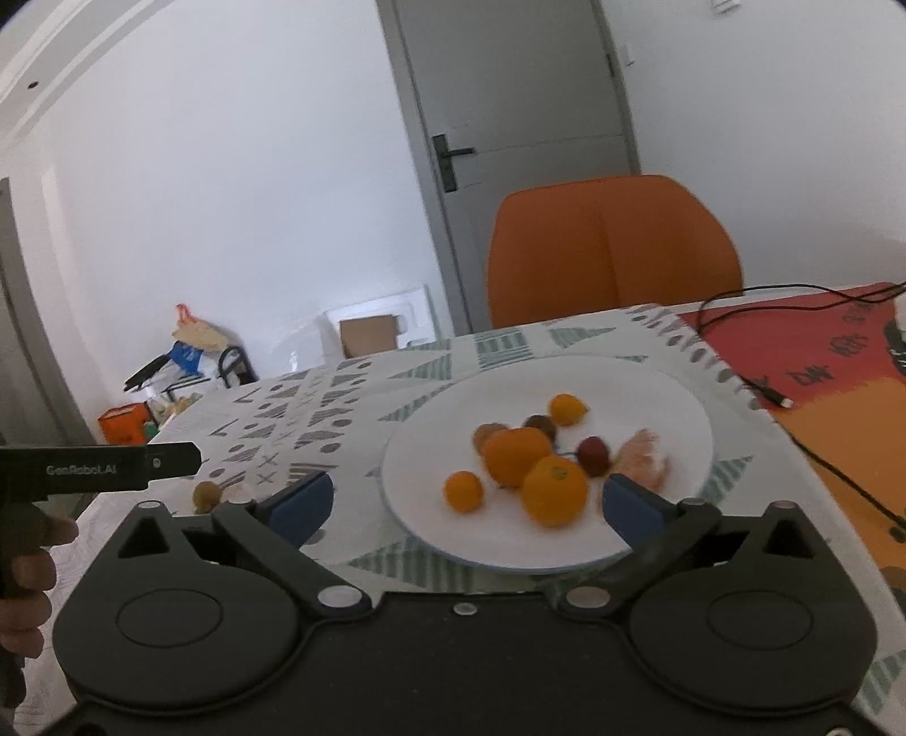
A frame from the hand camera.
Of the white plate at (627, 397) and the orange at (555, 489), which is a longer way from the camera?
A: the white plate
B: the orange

A

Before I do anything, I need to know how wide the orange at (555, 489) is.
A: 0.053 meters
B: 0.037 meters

B

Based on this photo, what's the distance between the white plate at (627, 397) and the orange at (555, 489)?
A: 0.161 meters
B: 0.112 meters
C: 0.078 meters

B

